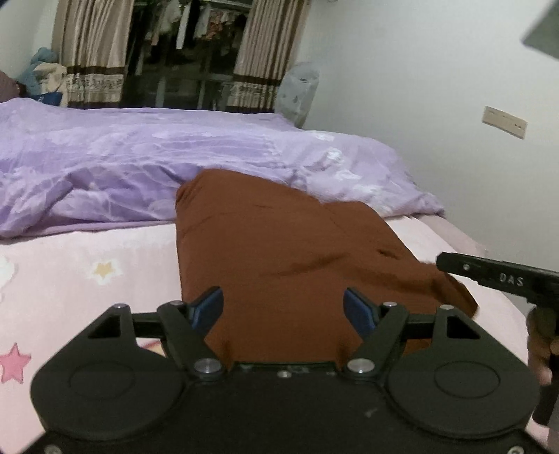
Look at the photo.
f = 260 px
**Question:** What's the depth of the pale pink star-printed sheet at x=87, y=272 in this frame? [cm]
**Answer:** Roughly 26.8 cm

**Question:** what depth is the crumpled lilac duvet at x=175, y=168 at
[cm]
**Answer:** Roughly 45.4 cm

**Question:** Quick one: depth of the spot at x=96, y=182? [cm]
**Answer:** Roughly 37.6 cm

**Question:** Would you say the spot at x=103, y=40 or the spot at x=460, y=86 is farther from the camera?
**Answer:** The spot at x=103, y=40

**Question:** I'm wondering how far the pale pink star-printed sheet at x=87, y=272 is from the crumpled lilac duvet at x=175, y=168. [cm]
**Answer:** Roughly 26.1 cm

